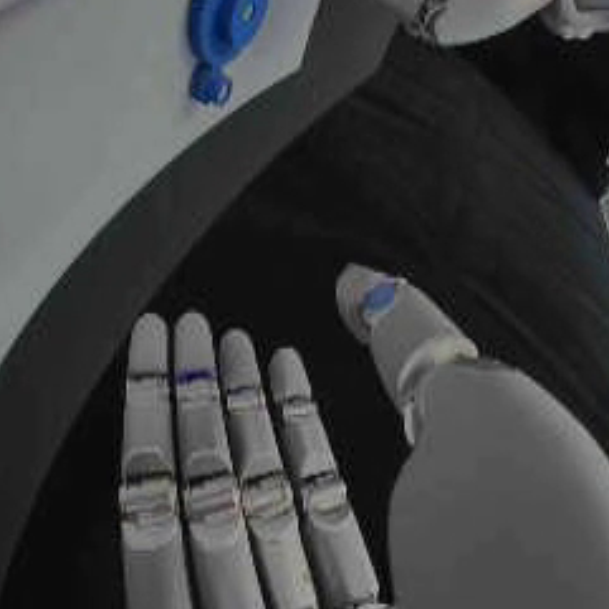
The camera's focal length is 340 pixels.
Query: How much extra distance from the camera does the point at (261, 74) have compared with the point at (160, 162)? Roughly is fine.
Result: 7 cm
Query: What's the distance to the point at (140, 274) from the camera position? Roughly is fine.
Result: 25 cm
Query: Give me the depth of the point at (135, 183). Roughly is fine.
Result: 19 cm
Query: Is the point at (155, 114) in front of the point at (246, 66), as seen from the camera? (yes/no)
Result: yes
